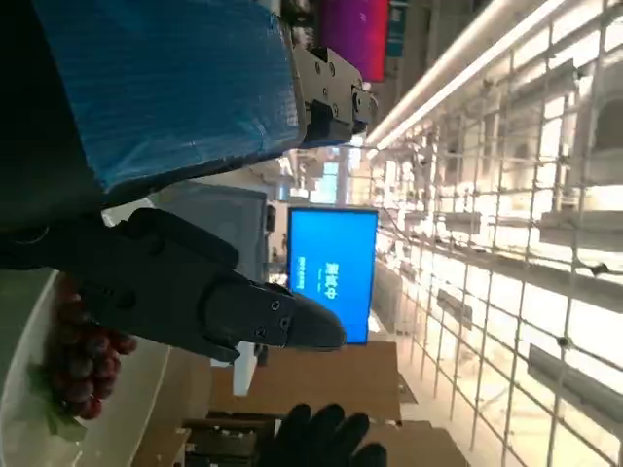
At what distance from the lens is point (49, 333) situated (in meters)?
0.277

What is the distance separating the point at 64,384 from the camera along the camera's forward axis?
0.896ft

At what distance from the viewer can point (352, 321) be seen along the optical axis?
1.451 metres

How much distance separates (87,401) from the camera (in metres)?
0.289
